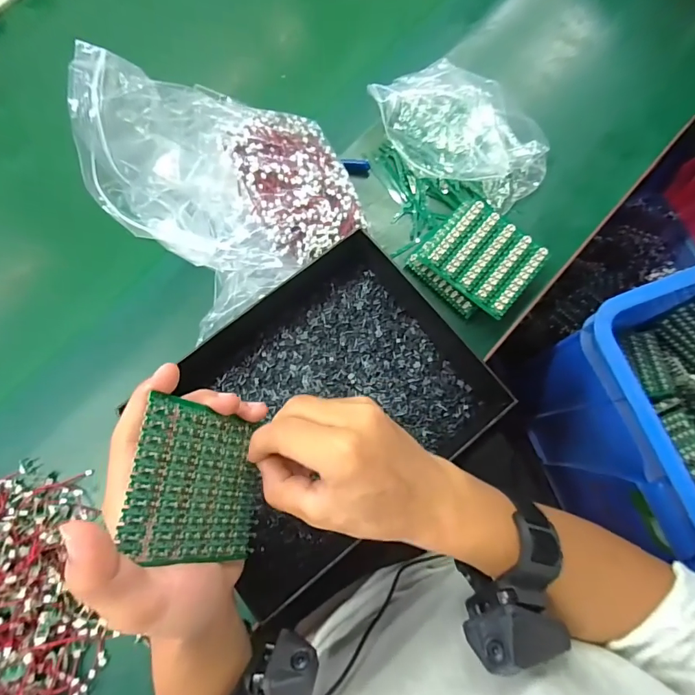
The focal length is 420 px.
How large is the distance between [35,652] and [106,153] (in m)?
0.37

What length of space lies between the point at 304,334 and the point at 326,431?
0.511 feet

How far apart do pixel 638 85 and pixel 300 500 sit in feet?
1.91

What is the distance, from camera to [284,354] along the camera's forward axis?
365mm

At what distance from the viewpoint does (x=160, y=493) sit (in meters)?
0.21

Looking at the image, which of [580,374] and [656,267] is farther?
[656,267]

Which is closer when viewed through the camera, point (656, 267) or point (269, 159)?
point (269, 159)

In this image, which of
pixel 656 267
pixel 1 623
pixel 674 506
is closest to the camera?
pixel 1 623

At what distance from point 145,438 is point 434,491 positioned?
0.16 metres

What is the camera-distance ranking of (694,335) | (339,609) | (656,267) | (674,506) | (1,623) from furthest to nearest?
(656,267) > (694,335) > (339,609) > (674,506) > (1,623)

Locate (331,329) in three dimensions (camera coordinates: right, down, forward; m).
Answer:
(-0.014, -0.016, 0.371)

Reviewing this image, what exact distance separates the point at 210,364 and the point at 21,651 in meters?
0.26

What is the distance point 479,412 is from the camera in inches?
14.39

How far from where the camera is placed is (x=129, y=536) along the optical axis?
0.20 meters

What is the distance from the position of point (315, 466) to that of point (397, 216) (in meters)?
0.29

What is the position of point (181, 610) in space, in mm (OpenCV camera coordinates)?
(-80, 126, 204)

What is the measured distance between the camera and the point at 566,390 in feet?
1.91

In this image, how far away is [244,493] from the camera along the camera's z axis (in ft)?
0.86

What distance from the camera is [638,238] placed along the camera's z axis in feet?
2.78

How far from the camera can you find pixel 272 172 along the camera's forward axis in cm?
34.9

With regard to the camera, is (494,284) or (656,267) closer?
(494,284)

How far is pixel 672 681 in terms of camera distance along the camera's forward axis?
0.776 ft

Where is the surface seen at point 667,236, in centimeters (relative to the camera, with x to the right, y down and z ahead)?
(65.0, -22.5, 85.7)
